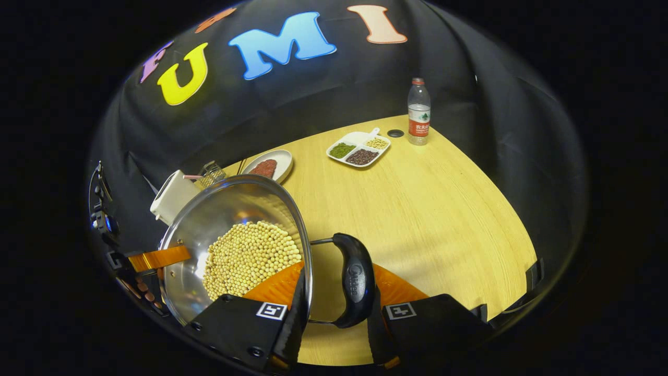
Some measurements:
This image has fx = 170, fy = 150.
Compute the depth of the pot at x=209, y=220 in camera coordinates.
roughly 20.9 centimeters

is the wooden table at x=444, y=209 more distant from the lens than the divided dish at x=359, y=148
no

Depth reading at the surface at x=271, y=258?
roughly 17.9 centimeters

